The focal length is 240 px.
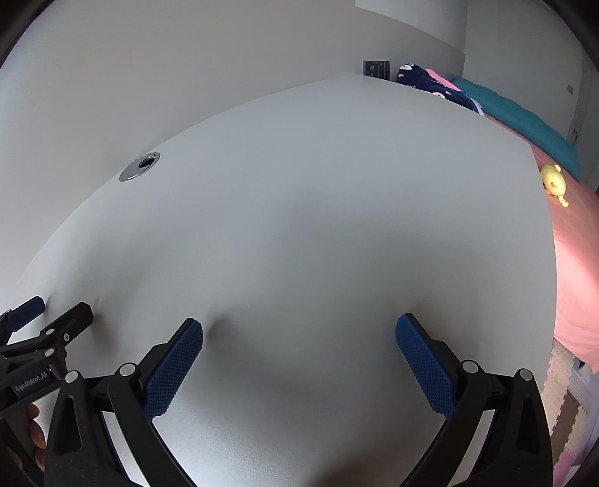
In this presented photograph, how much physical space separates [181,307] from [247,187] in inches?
4.28

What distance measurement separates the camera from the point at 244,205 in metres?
0.173

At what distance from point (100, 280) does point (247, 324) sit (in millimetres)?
137

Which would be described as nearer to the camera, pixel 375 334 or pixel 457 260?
pixel 375 334

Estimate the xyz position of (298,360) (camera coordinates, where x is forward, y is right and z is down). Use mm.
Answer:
(102, 0, 56)

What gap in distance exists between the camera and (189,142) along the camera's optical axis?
26.2cm

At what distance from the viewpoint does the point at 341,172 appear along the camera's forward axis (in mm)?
191

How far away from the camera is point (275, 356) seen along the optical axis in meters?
0.104

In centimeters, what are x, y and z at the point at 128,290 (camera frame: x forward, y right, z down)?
(13.1, -12.1, 3.2)

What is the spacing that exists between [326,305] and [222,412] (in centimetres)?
7.7

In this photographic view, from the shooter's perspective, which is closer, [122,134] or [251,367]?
[251,367]

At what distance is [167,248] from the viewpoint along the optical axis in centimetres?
15.2

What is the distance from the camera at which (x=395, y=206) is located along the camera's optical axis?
16.3cm

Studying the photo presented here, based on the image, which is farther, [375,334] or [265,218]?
[265,218]

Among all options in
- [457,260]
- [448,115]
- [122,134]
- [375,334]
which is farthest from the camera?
[448,115]

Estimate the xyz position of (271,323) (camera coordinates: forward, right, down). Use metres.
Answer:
(0.115, -0.015, 0.041)

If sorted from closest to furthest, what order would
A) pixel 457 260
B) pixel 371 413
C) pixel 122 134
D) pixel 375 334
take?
pixel 371 413
pixel 375 334
pixel 457 260
pixel 122 134

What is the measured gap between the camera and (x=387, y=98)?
0.344 metres

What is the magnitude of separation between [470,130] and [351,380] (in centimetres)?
40.2

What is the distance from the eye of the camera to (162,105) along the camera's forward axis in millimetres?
249

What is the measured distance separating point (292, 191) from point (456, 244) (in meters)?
0.129

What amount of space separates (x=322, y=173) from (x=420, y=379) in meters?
0.167

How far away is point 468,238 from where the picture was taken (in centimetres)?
14.0
